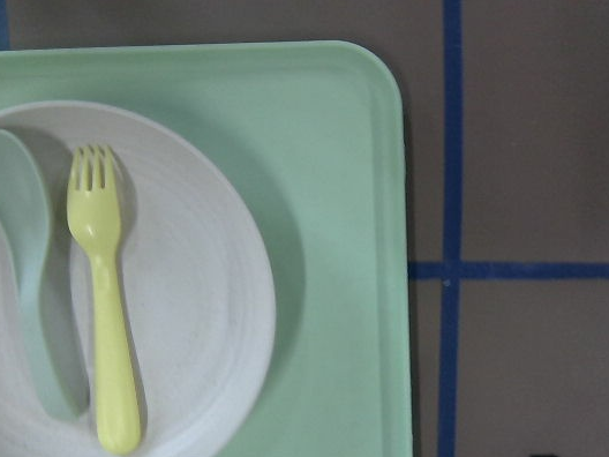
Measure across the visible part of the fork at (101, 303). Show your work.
Actual span: about 16.1 cm
Edges: (88, 145), (115, 453)
Apparent span = sqrt((115 - 88)^2 + (453 - 145)^2) = 309 px
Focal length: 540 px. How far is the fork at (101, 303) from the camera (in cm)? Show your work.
Distance from the camera = focal length * actual span / apparent span = 540 * 16.1 / 309 = 28.1 cm
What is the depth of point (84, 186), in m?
0.265
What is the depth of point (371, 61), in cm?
27.2
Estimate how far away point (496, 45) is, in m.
0.277
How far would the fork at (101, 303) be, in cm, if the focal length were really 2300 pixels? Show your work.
Distance from the camera = focal length * actual span / apparent span = 2300 * 16.1 / 309 = 119.8 cm
